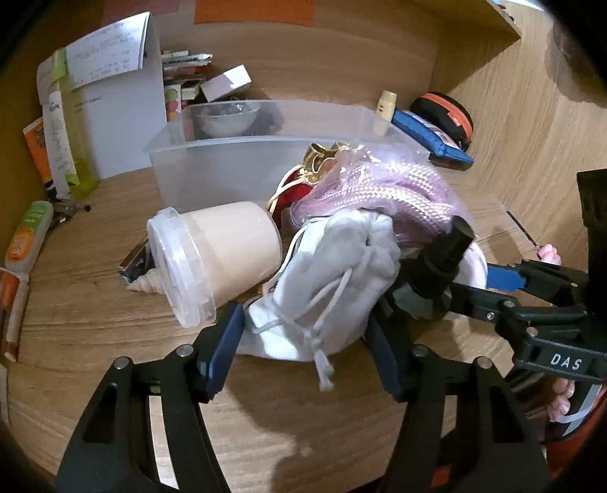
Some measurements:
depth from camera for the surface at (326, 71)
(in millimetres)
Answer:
About 351 millimetres
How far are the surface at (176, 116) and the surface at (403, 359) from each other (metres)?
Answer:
About 0.290 metres
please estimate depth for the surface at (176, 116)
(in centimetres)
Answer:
About 20.5 centimetres
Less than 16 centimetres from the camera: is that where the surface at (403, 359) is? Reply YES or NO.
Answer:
YES
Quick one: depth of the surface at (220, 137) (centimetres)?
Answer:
About 30.0 centimetres
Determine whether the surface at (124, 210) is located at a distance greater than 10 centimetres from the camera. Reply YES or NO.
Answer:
YES
